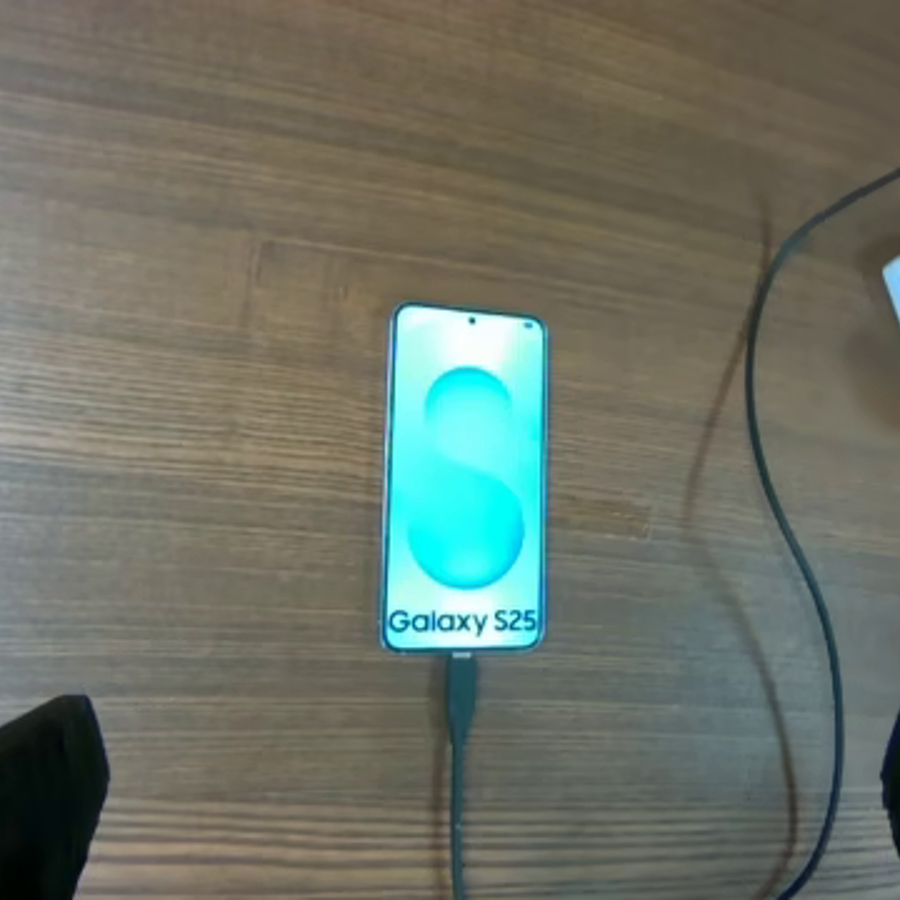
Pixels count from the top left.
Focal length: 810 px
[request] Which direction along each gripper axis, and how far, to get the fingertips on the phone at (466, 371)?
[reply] 1.6 centimeters left, 5.1 centimeters down and 25.9 centimeters forward
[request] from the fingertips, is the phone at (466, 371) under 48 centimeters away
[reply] Yes
